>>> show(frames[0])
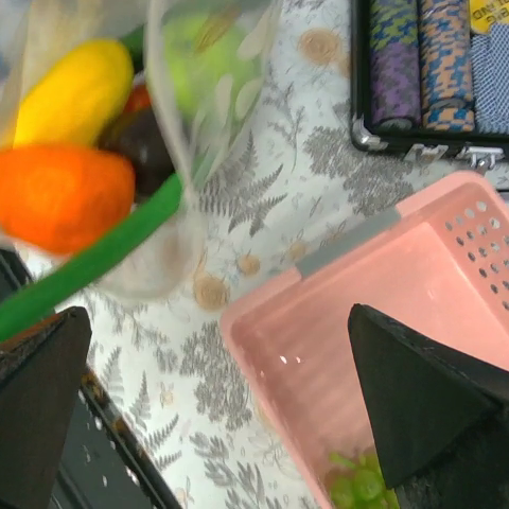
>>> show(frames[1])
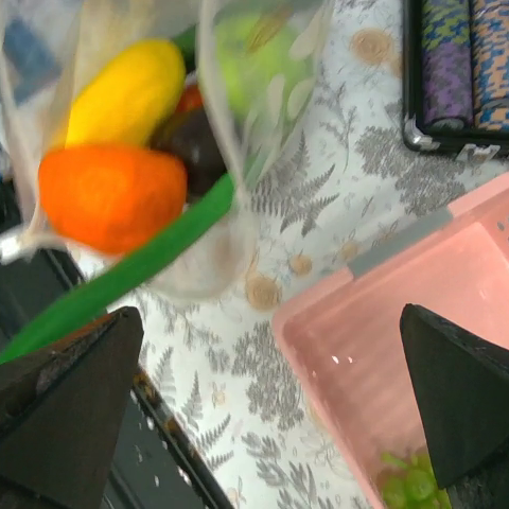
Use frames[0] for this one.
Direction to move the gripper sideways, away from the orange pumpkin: right.
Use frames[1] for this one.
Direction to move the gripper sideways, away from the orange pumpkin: right.
